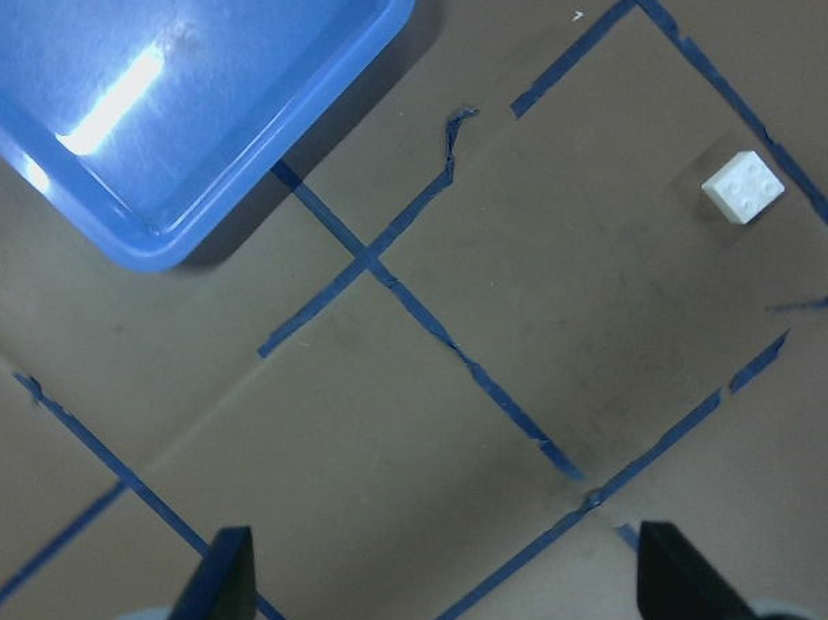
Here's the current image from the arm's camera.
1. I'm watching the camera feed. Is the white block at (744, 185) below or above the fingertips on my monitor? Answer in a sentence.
In the photo, the white block at (744, 185) is above the fingertips.
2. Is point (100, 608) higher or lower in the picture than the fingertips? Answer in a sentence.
In the picture, point (100, 608) appears lower than the fingertips.
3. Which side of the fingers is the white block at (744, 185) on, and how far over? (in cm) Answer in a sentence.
The lateral offset of the white block at (744, 185) from the gripper fingertips is 20.1 centimeters right.
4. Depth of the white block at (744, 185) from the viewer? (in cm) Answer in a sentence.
The white block at (744, 185) appears at a camera distance of 38.7 centimeters.
